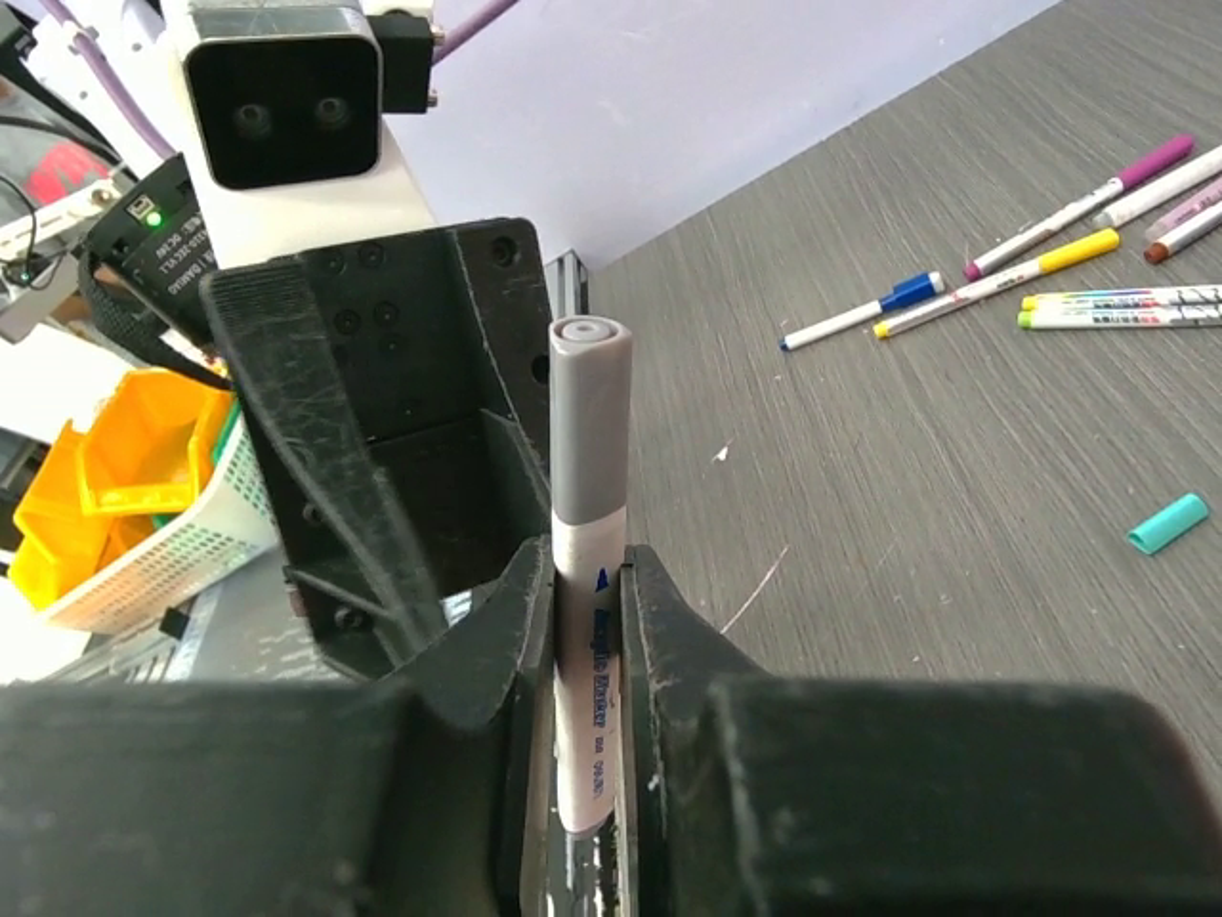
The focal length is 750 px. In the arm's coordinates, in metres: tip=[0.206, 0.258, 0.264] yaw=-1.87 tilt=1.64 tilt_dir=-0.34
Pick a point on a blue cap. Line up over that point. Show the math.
Blue cap: at (919, 287)
Going straight down, the gripper lands at: (901, 888)
Offset right in the picture ≈ 0.110 m
Offset up in the picture ≈ 0.335 m
Picture right, in the arm's axes = (cos(yaw), sin(yaw)) = (cos(-1.87), sin(-1.87)) = (-0.295, -0.956)
Picture up, in the arm's axes = (-sin(yaw), cos(yaw)) = (0.956, -0.295)
Move = offset right × picture right + offset up × picture up = 0.110 × (-0.295, -0.956) + 0.335 × (0.956, -0.295) = (0.288, -0.204) m
Goal = tip + move = (0.206, 0.258) + (0.288, -0.204) = (0.494, 0.054) m
Length of the move = √(0.288² + (-0.204)²) = 0.353 m
Lined up already (within 0.02 m)? 0.353 ≥ 0.02, so no
